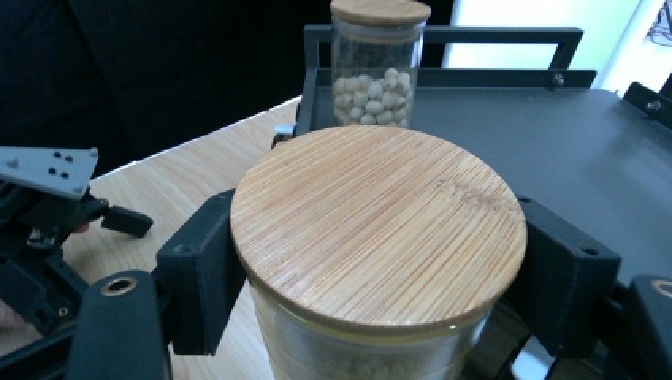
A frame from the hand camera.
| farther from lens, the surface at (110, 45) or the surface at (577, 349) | The surface at (110, 45). |
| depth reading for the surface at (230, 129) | 46.1 centimetres. |
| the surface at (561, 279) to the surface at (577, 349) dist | 1.5 centimetres. |
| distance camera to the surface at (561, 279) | 6.7 centimetres. |
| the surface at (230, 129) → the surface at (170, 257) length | 42.3 centimetres. |
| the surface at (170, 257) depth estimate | 6.4 centimetres. |
